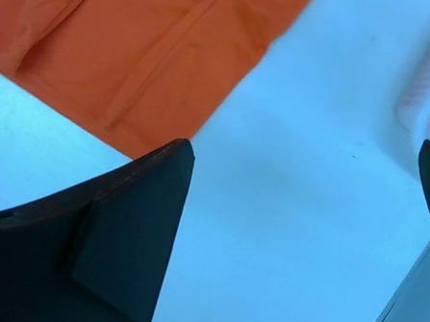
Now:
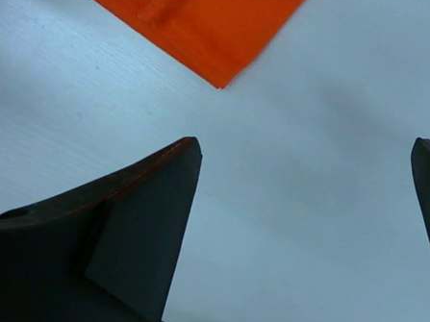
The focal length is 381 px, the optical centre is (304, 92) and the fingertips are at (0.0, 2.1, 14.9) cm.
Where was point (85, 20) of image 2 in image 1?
[48, 127]
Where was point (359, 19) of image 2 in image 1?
[259, 118]
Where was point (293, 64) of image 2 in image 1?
[212, 151]
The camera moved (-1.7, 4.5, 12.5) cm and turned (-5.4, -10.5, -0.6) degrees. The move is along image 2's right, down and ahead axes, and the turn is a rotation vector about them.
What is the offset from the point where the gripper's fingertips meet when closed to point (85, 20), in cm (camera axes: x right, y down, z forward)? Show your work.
Same point in image 1: (48, 127)
Lens distortion: small
Without the rotation = (48, 127) rotated by (5.4, 10.5, 0.6) degrees = (140, 87)
Parallax in y = 87 - 20 = 67 px
Pixels from centre = 87 - 92 = -5 px
Depth = (focal length · move down - pixels from centre · move ahead) / parallax = (381 · 4.5 - (-5) · 12.5) / 67 = (1714.5 - (-62.5)) / 67 = 1777 / 67 = 26.5 cm
Right of the camera ≈ -15.5 cm
Down from the camera ≈ -5.1 cm
Offset = (right, down, depth) - fingertips = (-15.5, -5.1, 26.5) - (0.0, 2.1, 14.9) = (-15.5, -7.2, 11.6) cm
Would closing now pinch that exact spot? no
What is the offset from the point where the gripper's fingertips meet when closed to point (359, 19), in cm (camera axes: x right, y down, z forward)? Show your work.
Same point in image 1: (259, 118)
Lens distortion: small
Without the rotation = (259, 118) rotated by (5.4, 10.5, 0.6) degrees = (329, 82)
Parallax in y = 82 - 19 = 63 px
Pixels from centre = 82 - 92 = -10 px
Depth = (focal length · move down - pixels from centre · move ahead) / parallax = (381 · 4.5 - (-10) · 12.5) / 63 = (1714.5 - (-125)) / 63 = 1839.5 / 63 = 29.2 cm
Right of the camera = (x - centre x) · depth / focal length = (359 - 304) · 29.2 / 381 = 4.2 cm
Down from the camera = (y - centre y) · depth / focal length = (19 - 92) · 29.2 / 381 = -5.6 cm
Offset = (right, down, depth) - fingertips = (4.2, -5.6, 29.2) - (0.0, 2.1, 14.9) = (4.2, -7.7, 14.3) cm
Would closing now pinch that exact spot? no
